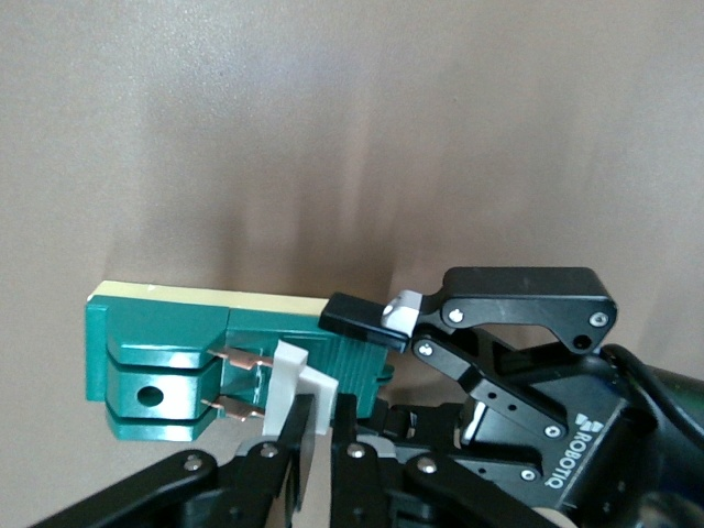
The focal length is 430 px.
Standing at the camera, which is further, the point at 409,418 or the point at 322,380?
the point at 409,418

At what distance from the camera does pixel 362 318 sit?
6.81 inches

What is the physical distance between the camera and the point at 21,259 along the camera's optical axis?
0.552 feet

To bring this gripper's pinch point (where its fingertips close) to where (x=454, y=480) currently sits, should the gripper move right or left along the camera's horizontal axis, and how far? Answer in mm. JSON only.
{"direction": "right", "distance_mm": 36}

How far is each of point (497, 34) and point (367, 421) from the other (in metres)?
0.178

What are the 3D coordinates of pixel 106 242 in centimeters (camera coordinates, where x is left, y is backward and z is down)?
(10.2, -17.3, -1.0)

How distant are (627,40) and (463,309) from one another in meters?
0.149

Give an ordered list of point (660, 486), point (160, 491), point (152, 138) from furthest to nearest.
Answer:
point (152, 138), point (660, 486), point (160, 491)

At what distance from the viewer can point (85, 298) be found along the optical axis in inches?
7.00

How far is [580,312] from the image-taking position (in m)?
0.145

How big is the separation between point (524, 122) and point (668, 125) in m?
0.079

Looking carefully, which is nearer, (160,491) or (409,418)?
(160,491)

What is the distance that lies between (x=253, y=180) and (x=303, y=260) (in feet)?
0.133

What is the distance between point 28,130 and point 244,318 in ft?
0.346

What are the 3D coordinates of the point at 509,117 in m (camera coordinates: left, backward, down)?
(-0.070, -0.191, -0.067)

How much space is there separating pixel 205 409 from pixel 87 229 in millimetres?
86

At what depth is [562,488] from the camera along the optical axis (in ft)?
0.578

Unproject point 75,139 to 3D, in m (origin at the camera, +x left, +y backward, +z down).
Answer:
(0.106, -0.159, -0.048)

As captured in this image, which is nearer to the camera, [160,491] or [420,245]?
[160,491]

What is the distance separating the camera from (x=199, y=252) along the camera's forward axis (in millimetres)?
182

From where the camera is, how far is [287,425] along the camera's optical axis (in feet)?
0.440

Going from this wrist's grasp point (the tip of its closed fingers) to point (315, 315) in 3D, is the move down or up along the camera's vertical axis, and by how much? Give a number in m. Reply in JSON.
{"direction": "up", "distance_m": 0.039}

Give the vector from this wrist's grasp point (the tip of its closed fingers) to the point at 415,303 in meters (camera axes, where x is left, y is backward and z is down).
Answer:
(-0.035, -0.006, -0.045)

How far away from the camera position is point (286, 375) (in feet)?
0.524

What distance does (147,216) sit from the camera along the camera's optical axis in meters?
0.173

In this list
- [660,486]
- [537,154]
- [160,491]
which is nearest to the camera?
[160,491]

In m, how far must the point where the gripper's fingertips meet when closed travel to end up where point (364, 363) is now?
0.029
